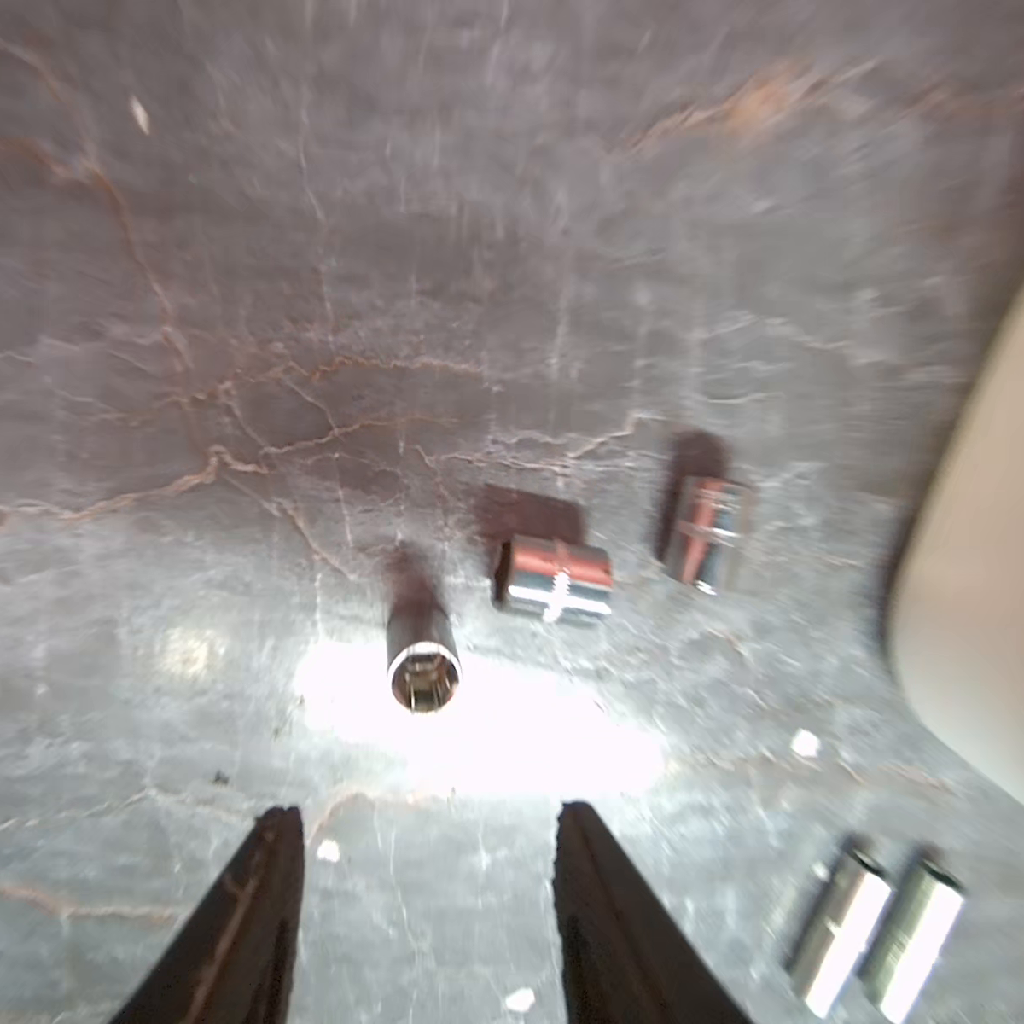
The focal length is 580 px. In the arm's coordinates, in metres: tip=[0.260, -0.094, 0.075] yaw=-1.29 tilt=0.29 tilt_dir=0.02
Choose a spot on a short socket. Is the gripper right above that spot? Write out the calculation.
Short socket: pixel (425, 670)
Where the gripper would land: (415, 702)
Gap right in the picture ~ 0.003 m
Gap up in the picture ~ 0.006 m
Picture right, in the arm's axes = (cos(yaw), sin(yaw)) = (cos(-1.29), sin(-1.29)) = (0.277, -0.961)
Picture up, in the arm's axes = (-sin(yaw), cos(yaw)) = (0.961, 0.277)
Move = gap right * picture right + gap up * picture up = 0.003 * (0.277, -0.961) + 0.006 * (0.961, 0.277) = (0.007, -0.001) m
Target = tip + move = (0.260, -0.094) + (0.007, -0.001) = (0.267, -0.095) m
Length of the move = sqrt(0.007**2 + (-0.001)**2) = 0.007 m
Lined up (within 0.02 m)? 0.007 < 0.02, so yes
